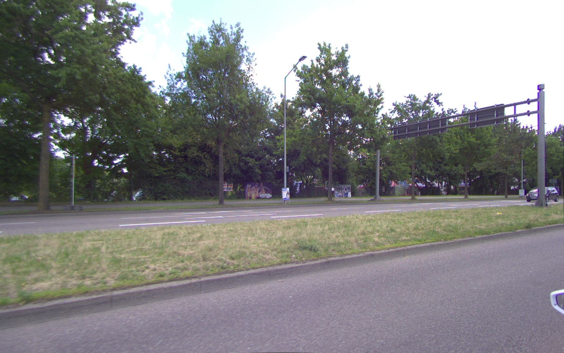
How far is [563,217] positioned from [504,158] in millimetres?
36294

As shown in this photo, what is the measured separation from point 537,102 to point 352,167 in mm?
23006

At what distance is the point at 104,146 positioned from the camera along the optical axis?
24.3 meters

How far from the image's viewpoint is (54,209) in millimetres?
14473

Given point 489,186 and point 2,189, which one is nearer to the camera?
point 2,189

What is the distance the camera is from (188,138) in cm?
2397

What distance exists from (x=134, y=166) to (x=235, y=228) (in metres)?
20.3

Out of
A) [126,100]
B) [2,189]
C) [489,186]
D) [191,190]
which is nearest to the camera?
[126,100]

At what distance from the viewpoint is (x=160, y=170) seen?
2357 cm

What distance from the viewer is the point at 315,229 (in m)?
6.80

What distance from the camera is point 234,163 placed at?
28.4 metres

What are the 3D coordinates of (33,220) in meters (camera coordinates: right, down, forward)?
(-9.60, 1.54, 11.07)

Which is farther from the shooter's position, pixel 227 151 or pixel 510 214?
pixel 227 151

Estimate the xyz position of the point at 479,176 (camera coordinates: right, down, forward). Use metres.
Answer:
(35.53, -0.35, 52.64)

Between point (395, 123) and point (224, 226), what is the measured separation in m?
28.7

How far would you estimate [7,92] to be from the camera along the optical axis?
1812 cm

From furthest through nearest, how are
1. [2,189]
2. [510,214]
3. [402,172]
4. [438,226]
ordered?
[402,172] → [2,189] → [510,214] → [438,226]

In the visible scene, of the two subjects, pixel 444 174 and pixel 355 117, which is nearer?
pixel 355 117

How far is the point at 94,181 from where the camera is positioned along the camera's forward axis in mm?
21327

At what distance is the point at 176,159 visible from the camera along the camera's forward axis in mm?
26310

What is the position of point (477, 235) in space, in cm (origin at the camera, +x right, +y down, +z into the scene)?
(482, 137, 723)

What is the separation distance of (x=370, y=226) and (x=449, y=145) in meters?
28.4

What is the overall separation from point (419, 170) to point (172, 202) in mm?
41353
